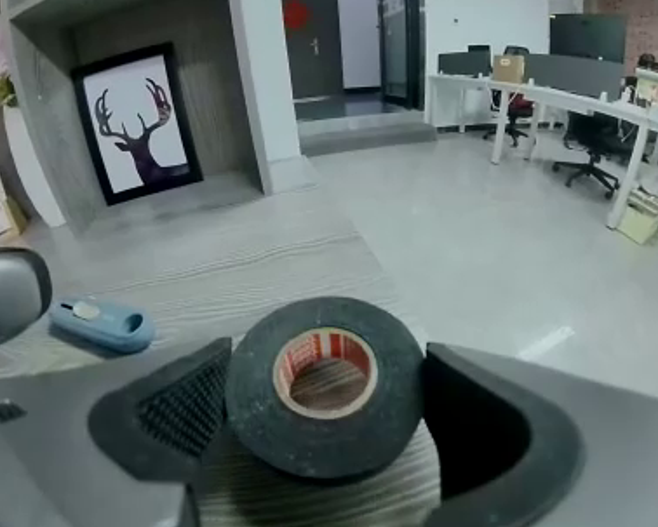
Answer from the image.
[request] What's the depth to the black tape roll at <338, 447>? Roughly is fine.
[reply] Approximately 3 inches.
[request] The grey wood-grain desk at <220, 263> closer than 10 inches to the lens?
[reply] Yes
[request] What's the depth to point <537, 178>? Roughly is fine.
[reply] About 72 inches from the camera.
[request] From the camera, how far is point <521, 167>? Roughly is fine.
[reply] Maybe 79 inches.
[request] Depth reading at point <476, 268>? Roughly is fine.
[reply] The camera is 45 inches from point <476, 268>.
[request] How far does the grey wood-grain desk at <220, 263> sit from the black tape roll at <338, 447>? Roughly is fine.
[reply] They're about 6 inches apart.
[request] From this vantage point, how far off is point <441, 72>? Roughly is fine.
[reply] About 92 inches.
